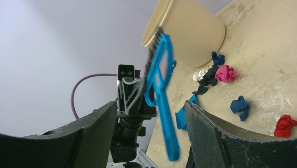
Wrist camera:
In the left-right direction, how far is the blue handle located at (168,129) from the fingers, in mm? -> 19 right
